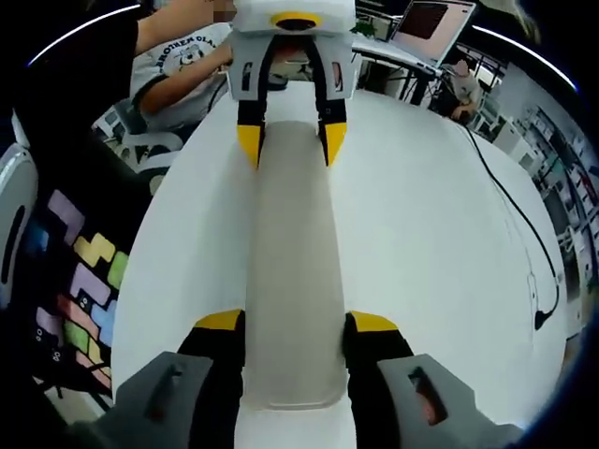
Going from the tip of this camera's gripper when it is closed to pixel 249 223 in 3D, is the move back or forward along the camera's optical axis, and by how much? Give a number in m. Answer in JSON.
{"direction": "forward", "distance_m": 0.039}

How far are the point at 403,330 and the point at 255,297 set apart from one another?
0.395 ft

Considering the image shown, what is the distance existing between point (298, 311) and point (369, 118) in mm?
315

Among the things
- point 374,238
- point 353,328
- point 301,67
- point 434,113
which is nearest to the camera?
point 353,328

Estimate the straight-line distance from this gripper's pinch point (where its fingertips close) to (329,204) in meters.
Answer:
0.07

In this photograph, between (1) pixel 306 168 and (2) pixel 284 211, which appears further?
(1) pixel 306 168

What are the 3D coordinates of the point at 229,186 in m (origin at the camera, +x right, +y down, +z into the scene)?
(-0.067, -0.038, 0.186)

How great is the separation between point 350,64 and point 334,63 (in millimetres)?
13

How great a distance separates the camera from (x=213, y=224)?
0.16 m

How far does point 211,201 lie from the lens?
0.18m

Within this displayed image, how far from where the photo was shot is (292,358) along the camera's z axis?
3.09 inches

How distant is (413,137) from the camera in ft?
0.88

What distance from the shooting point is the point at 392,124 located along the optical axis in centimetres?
28.0

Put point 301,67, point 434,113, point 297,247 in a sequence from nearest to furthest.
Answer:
point 297,247
point 434,113
point 301,67

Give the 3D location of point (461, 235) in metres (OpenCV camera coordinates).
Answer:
(0.196, 0.013, 0.175)

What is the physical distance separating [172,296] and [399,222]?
215 millimetres

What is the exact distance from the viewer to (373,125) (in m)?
0.27

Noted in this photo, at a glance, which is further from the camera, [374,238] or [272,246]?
[374,238]

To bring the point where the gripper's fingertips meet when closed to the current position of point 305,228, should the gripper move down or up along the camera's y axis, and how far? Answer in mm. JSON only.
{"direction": "up", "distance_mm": 53}

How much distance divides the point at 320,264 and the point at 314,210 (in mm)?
36

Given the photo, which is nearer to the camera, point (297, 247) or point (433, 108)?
point (297, 247)

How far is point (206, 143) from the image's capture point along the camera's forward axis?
0.730 feet

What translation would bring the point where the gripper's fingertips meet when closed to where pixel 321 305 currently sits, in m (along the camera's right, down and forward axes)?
(0.001, -0.013, -0.032)

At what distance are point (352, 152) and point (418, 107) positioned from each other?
345 millimetres

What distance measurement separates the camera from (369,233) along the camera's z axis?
169mm

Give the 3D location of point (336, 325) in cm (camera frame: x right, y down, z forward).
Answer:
(2.0, 5.4, 9.3)

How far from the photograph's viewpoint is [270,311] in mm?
93
